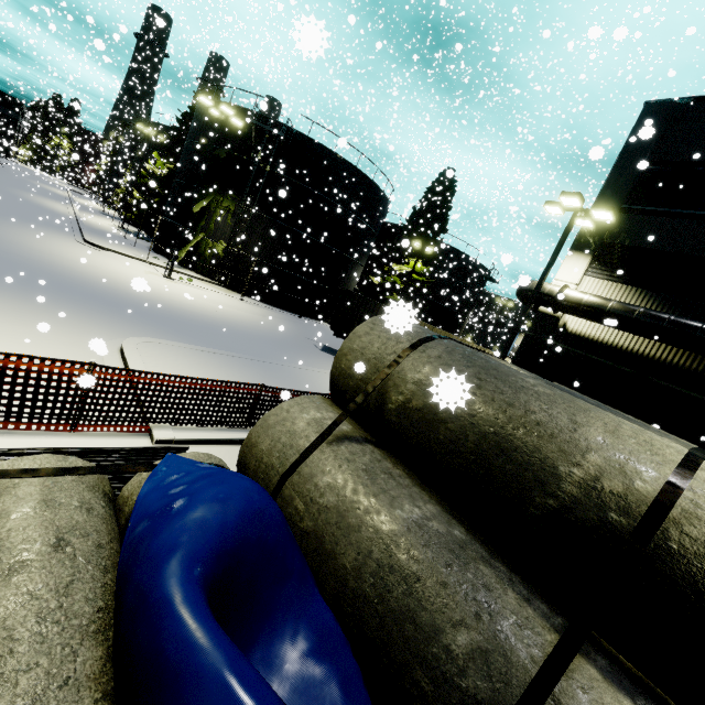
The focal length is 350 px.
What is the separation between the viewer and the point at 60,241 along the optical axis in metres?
19.0

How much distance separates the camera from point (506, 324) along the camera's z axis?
258ft

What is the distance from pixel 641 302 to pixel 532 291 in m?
3.69

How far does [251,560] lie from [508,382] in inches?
138

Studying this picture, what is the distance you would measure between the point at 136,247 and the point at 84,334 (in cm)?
2079

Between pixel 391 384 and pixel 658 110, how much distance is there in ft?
56.9

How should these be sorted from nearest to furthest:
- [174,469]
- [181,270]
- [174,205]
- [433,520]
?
[174,469]
[433,520]
[181,270]
[174,205]

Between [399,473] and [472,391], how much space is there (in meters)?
1.39

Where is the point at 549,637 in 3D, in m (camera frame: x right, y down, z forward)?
(1.62, 2.35, 2.90)

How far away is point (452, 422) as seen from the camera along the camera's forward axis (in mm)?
4258

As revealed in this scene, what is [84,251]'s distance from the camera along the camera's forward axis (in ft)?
62.8

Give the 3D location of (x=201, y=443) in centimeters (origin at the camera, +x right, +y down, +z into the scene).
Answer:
(-290, 174, 674)

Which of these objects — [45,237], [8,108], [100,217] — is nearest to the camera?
[45,237]

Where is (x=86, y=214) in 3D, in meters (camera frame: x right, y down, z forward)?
(-27.78, -14.44, 36.81)

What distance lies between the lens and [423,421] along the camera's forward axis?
4.51 metres

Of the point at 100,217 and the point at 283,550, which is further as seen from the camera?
the point at 100,217

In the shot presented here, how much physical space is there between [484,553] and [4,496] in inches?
156

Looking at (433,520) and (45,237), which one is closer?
(433,520)

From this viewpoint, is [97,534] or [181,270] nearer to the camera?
[97,534]

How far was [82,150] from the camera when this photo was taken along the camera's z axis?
79.9 metres

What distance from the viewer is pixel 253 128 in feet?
76.8

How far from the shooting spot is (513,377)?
4453mm

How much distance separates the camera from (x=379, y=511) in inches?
155
